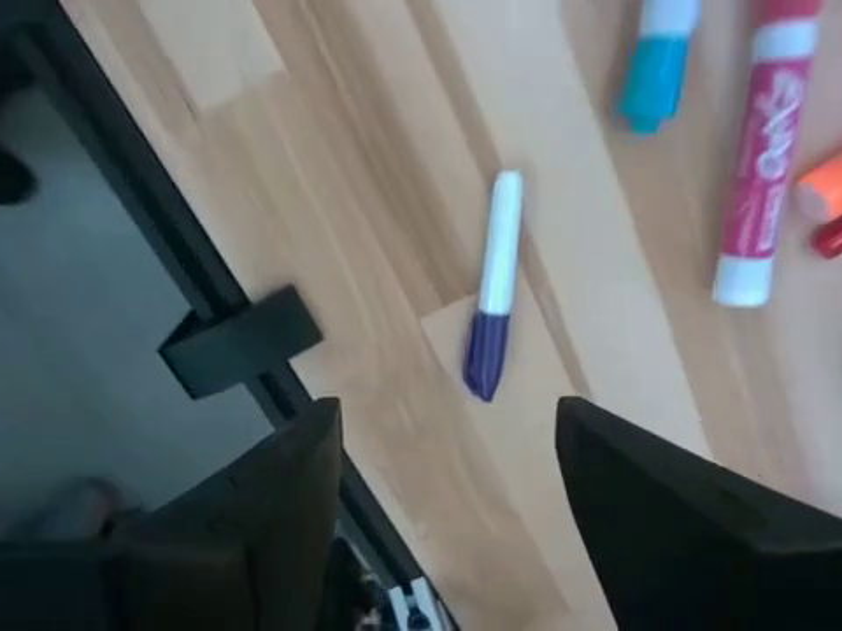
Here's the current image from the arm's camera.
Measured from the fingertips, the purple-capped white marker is 10.7 cm away.
